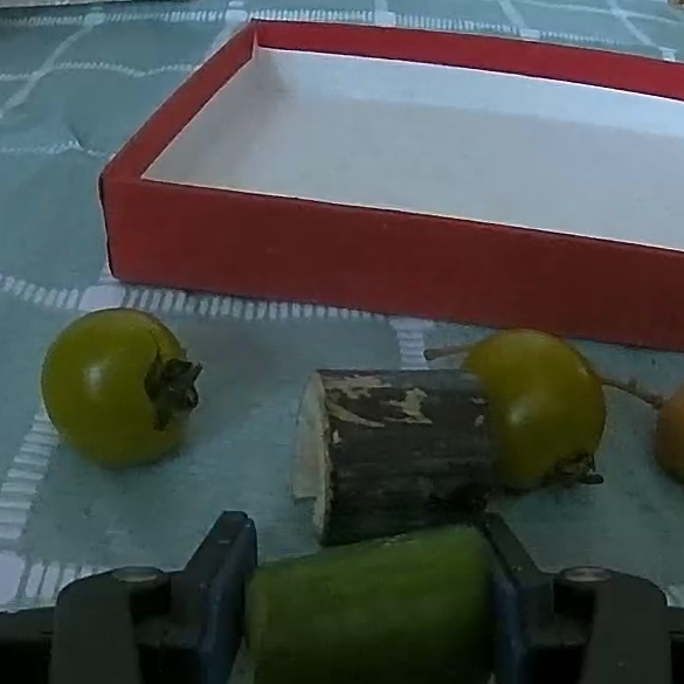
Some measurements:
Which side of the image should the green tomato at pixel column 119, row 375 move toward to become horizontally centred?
right
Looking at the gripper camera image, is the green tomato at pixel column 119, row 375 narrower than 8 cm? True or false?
true
